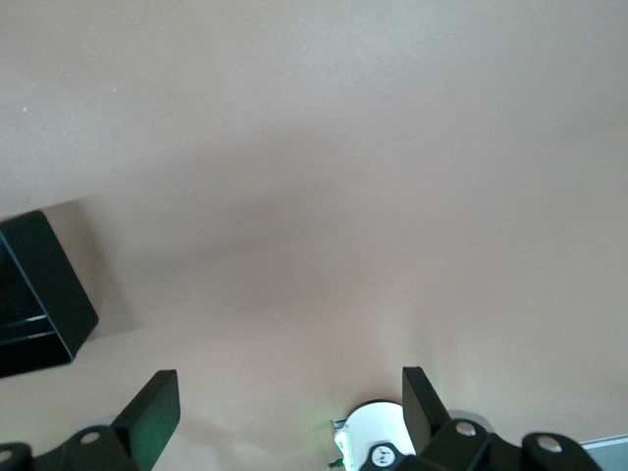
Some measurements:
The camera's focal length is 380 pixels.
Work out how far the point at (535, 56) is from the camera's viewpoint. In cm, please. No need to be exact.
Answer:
53 cm
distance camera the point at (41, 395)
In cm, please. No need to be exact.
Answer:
75 cm
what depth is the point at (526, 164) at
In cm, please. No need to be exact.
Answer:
59 cm
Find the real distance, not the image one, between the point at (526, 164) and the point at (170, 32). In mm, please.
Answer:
559 mm
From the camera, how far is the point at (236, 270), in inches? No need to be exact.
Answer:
26 in
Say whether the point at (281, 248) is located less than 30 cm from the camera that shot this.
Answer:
no
